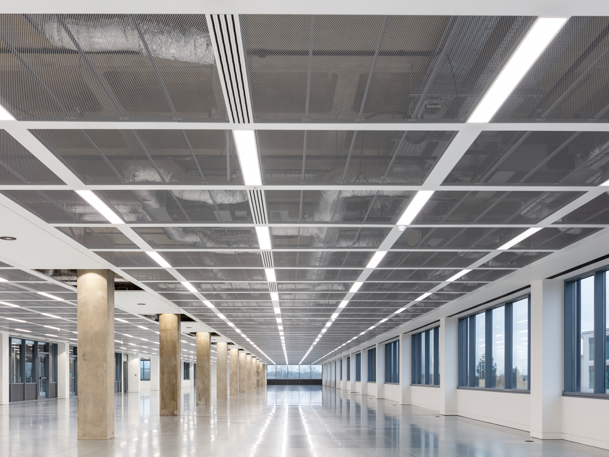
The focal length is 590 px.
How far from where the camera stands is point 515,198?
13.3 metres

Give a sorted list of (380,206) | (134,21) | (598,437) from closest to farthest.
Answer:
(134,21)
(380,206)
(598,437)

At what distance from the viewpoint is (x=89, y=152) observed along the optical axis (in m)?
10.3

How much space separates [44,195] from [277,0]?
8.96 metres

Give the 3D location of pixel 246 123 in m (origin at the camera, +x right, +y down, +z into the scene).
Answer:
(-0.91, -1.64, 9.20)

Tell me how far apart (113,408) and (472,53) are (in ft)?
65.8

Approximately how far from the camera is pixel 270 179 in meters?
12.0

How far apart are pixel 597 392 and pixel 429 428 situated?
8193 millimetres

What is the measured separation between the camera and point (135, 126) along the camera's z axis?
9236 mm

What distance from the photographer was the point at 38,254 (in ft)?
63.7

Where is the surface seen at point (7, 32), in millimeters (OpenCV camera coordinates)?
(-3443, -2271, 6821)

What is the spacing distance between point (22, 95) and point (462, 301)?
2696 cm

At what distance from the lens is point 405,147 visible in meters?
10.3

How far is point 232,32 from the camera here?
6816mm

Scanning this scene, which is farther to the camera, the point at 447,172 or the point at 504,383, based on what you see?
the point at 504,383

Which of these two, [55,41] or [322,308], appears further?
[322,308]

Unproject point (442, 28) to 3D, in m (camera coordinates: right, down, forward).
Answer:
(1.61, -2.33, 6.86)

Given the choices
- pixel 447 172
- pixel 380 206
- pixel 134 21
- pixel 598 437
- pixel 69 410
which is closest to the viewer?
pixel 134 21

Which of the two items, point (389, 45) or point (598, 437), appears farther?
point (598, 437)

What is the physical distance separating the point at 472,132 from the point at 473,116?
2.07 ft

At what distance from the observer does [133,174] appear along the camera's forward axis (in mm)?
11724

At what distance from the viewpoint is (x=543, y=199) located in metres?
13.3

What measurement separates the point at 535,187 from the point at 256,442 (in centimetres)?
1290
